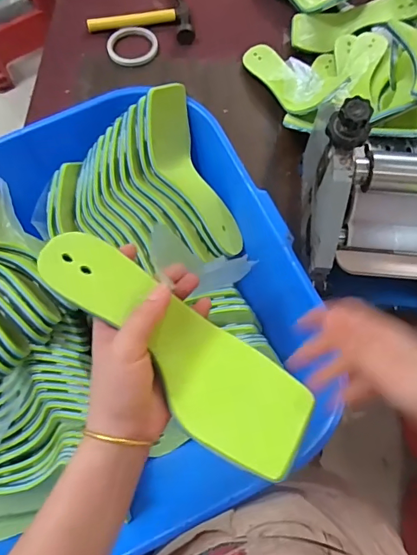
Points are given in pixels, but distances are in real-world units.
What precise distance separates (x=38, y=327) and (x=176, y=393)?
0.28m

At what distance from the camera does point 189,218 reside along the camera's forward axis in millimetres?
545

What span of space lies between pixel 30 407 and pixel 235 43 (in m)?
0.71

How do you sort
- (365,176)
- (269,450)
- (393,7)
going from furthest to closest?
(393,7), (365,176), (269,450)

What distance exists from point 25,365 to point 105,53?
0.59 m

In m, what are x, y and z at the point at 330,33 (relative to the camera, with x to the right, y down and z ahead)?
(0.221, -0.442, 0.782)

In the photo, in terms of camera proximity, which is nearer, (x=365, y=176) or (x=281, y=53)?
(x=365, y=176)

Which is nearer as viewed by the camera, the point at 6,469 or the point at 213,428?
the point at 213,428

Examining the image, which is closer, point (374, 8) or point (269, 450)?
point (269, 450)

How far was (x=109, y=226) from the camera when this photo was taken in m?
0.57

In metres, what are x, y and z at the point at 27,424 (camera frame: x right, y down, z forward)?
(-0.239, 0.195, 0.576)

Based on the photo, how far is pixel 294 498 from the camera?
44.0 cm

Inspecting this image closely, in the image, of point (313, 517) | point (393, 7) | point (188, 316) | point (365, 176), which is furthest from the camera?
point (393, 7)

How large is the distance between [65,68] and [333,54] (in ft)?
1.60

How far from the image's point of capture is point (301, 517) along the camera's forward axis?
412 millimetres

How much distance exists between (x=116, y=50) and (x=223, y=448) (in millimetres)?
764

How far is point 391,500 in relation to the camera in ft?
3.91

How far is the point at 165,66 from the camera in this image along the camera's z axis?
805mm

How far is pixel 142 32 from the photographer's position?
811 millimetres

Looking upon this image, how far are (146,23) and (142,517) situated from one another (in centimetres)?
81.7

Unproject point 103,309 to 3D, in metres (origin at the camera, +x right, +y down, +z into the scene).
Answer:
(-0.075, 0.023, 0.312)

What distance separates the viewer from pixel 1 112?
5.283 ft

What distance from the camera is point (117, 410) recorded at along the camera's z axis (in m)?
0.29
